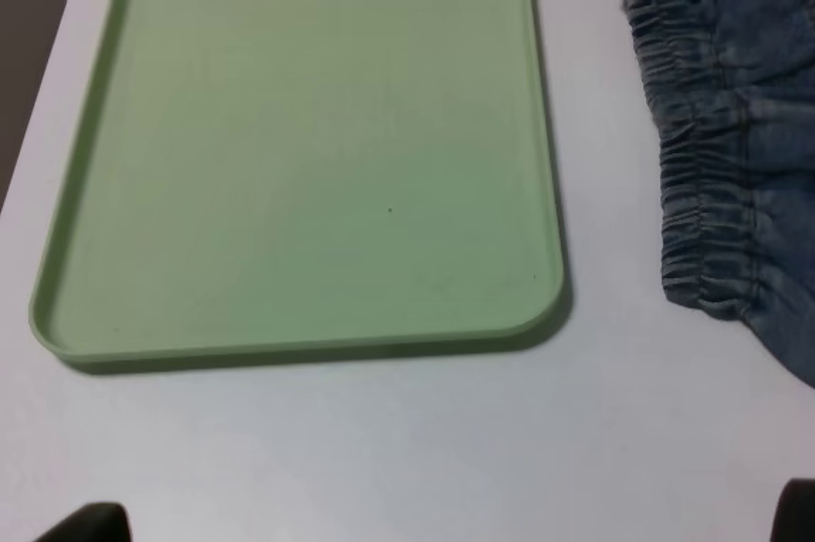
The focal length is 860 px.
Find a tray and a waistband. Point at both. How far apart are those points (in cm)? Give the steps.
Tray: pixel (310, 183), depth: about 44.1 cm
Waistband: pixel (704, 182), depth: about 41.3 cm
Difference across the image: about 19.1 cm
Depth difference = 44.1 - 41.3 = 2.8 cm
Straight-line distance = sqrt(difference across the image^2 + depth difference^2) = sqrt(19.1^2 + 2.8^2) = 19.3 cm
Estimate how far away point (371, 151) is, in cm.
44.9
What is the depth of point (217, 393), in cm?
38.6
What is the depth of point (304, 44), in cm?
49.6
